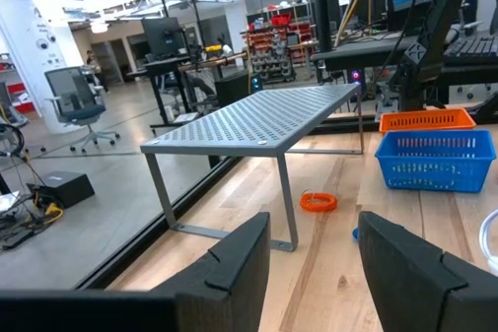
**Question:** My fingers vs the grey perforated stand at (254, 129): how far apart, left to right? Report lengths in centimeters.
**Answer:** 5.2 cm left

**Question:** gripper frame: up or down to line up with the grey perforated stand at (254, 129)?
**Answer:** down

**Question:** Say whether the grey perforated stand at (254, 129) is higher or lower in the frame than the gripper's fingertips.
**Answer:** higher

